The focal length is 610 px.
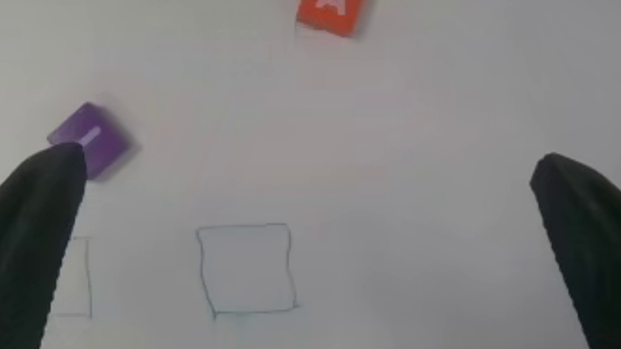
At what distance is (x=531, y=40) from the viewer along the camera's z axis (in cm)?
34.9

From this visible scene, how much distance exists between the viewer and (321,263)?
0.33 metres

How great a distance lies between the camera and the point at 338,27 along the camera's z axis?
325mm

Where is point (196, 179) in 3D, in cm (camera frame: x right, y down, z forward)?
(-6.3, 0.3, 32.9)

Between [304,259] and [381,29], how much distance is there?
0.437 ft

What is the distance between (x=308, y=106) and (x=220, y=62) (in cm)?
5.3

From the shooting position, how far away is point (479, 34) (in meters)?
0.35

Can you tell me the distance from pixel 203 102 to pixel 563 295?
225 millimetres

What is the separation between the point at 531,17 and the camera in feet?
1.15

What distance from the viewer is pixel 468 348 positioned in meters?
0.34

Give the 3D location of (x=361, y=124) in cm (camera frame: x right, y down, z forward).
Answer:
(2.7, -2.7, 33.8)

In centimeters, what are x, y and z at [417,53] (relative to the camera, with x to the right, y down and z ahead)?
(5.8, -6.6, 34.2)

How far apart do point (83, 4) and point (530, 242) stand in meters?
0.28

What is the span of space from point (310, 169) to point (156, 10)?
12.1 cm

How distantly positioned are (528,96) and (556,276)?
3.96 inches

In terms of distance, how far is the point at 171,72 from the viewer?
0.33 metres

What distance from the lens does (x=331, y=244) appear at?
1.097 feet

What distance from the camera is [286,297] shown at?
33.1 cm
